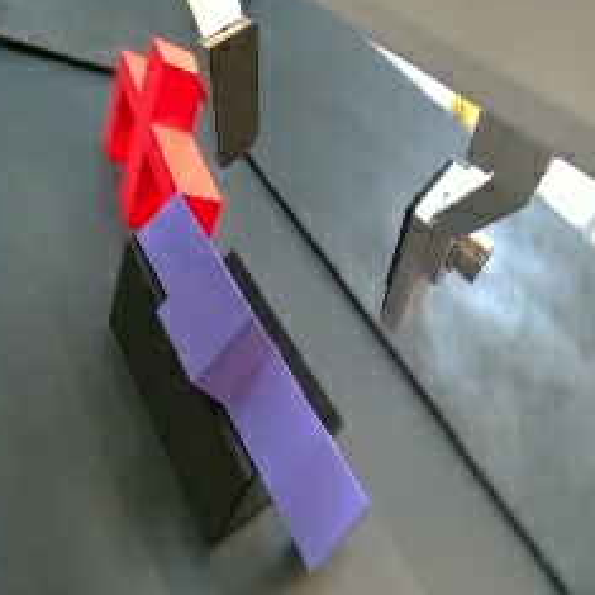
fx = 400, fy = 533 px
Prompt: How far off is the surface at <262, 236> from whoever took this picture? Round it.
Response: 39cm

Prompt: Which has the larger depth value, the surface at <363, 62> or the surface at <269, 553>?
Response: The surface at <363, 62>

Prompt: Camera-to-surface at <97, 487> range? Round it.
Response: 18cm

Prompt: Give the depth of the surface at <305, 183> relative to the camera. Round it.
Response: 45cm

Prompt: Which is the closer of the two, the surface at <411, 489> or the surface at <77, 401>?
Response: The surface at <77, 401>

